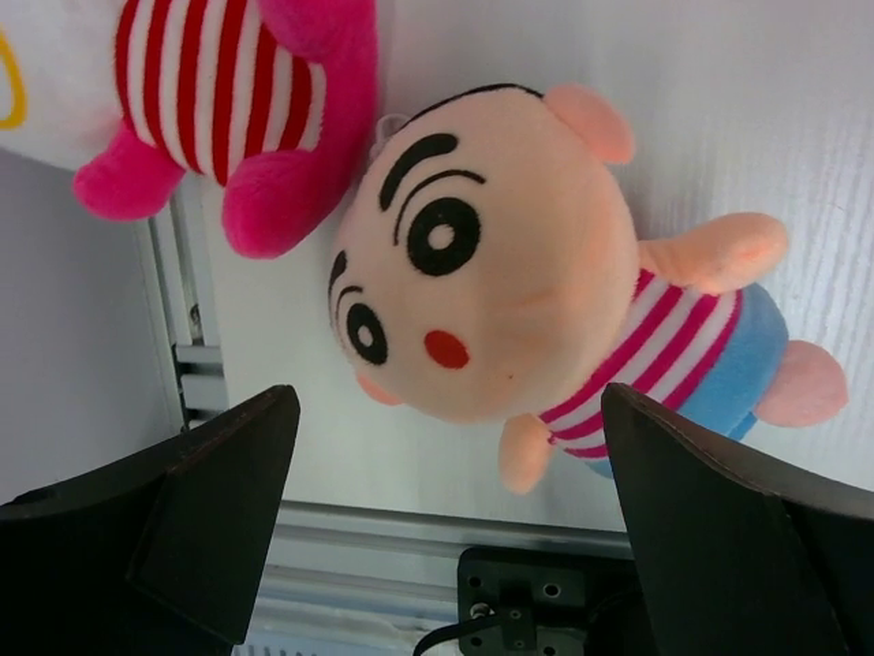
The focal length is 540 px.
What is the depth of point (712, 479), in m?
0.085
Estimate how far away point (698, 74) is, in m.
0.206
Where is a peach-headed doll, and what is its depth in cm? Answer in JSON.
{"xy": [496, 293], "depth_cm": 14.8}
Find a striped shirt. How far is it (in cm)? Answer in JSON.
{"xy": [213, 94], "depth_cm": 18.5}
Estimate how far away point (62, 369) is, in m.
0.282
